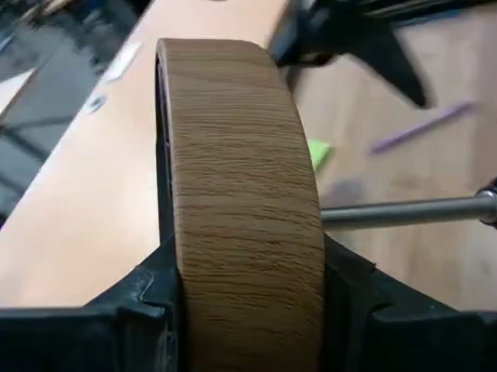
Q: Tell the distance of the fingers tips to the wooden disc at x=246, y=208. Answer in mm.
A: Roughly 34 mm.
